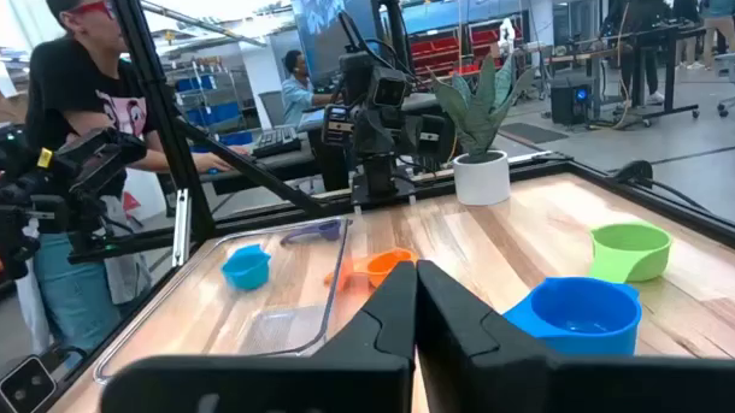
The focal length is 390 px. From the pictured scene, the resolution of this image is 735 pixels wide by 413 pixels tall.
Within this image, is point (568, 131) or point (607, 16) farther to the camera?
point (568, 131)

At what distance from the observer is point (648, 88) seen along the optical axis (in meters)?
4.667

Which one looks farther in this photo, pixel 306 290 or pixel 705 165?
pixel 705 165

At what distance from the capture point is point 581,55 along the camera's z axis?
473.2 cm

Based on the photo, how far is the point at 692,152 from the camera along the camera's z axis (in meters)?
3.527

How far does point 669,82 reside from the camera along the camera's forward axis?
4.588 metres

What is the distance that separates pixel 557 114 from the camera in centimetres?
509.4

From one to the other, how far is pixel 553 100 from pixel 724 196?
2783 mm

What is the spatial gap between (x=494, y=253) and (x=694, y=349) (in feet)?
0.780

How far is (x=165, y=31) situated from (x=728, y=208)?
548.4 centimetres

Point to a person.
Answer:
(70, 136)

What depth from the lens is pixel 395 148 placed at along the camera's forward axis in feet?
1.908

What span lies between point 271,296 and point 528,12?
506.4 cm

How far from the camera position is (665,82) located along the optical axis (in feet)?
15.083

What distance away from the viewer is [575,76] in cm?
482.1

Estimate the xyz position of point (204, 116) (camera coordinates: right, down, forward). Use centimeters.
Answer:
(-200.2, -110.7, 486.3)

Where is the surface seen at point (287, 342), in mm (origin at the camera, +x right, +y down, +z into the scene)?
(-85, 145, 417)

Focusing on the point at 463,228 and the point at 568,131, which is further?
the point at 568,131
